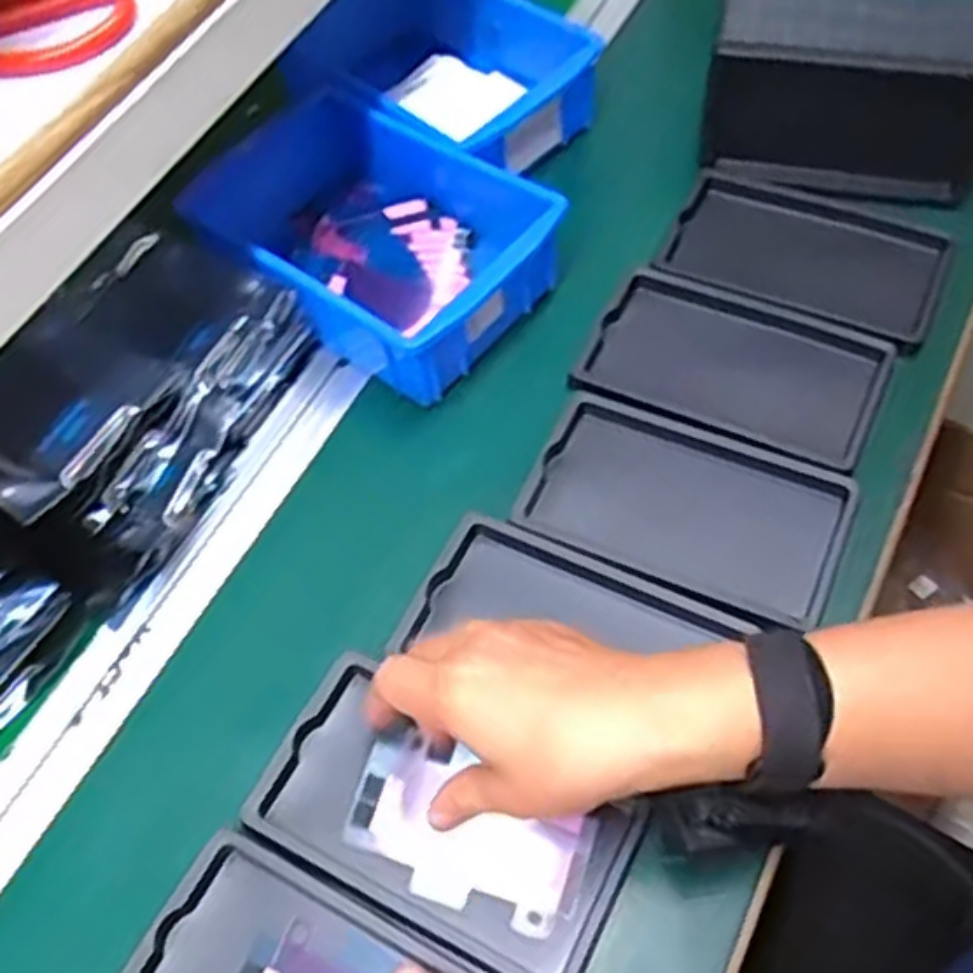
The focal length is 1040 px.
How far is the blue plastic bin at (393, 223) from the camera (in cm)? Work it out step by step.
Edge pixels: (268, 120), (505, 333)
Physical span ≈ 19.1 cm
Span in the image = √((505 − 268)² + (333 − 120)²) = 319 px
Distance = focal length × physical span / span in the image = 1040 × 19.1 / 319 = 62.3 cm
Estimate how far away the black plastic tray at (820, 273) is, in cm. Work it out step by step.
Edge pixels: (680, 215), (938, 296)
Physical span ≈ 16.5 cm
Span in the image = √((938 − 680)² + (296 − 215)²) = 270 px
Distance = focal length × physical span / span in the image = 1040 × 16.5 / 270 = 63.6 cm
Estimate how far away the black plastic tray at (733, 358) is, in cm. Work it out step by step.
Edge pixels: (601, 320), (874, 412)
Physical span ≈ 16.3 cm
Span in the image = √((874 − 601)² + (412 − 320)²) = 288 px
Distance = focal length × physical span / span in the image = 1040 × 16.3 / 288 = 58.9 cm
